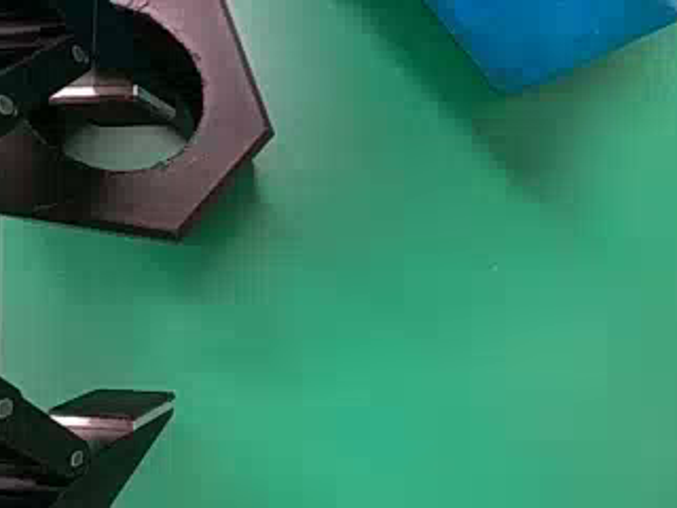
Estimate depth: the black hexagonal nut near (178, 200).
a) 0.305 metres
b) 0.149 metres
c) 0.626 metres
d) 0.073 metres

b

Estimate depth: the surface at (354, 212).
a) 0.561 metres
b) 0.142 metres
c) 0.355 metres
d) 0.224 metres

d

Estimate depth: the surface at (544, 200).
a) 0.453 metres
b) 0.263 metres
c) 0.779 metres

b

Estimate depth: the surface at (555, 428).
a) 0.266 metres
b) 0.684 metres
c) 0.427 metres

a

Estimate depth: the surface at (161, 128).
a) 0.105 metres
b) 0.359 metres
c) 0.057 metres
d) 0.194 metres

d

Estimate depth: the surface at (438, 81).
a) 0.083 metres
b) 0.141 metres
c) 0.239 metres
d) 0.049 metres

c

